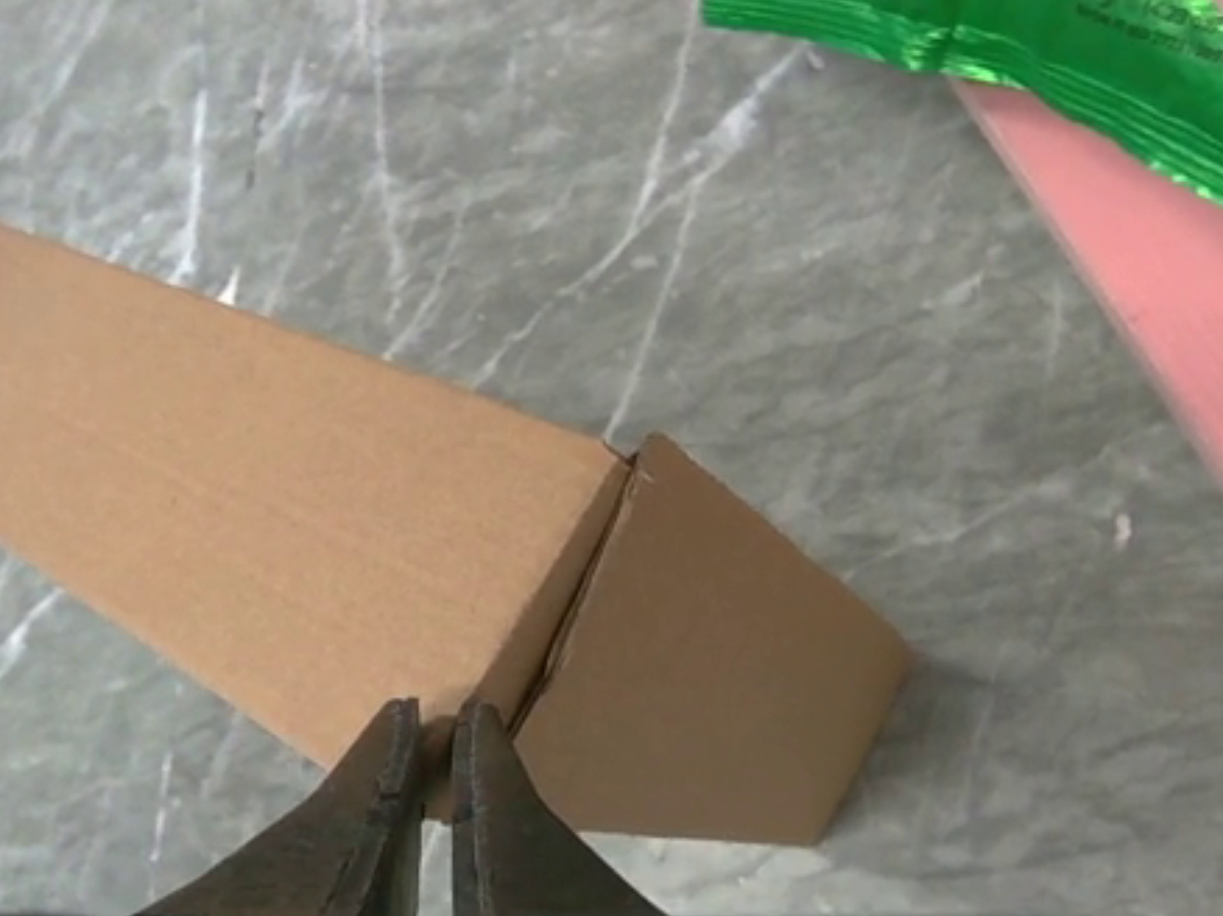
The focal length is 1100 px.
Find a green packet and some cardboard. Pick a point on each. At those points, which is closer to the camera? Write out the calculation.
Green packet: at (1093, 20), depth ≈ 23.5 cm
Cardboard: at (336, 532), depth ≈ 17.1 cm
Comparison: 17.1 < 23.5
Closer to the camera: cardboard
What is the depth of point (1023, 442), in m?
0.300
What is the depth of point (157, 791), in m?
0.444
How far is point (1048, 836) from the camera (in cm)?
27.6
